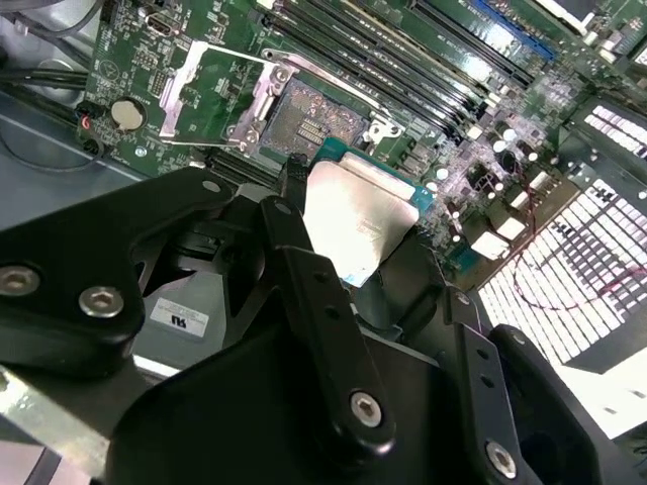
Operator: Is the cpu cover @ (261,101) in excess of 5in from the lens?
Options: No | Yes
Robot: Yes
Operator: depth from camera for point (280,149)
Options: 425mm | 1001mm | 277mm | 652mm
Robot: 277mm
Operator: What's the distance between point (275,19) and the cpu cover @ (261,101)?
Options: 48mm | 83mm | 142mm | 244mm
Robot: 48mm
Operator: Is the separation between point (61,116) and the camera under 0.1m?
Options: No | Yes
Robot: No
